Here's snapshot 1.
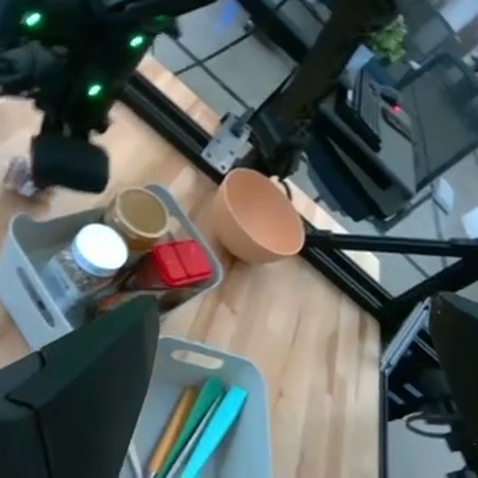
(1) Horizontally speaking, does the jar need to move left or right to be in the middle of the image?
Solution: right
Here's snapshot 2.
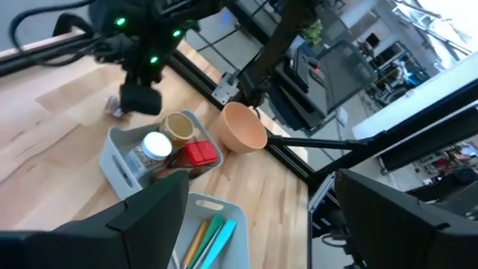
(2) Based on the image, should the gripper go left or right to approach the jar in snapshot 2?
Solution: left
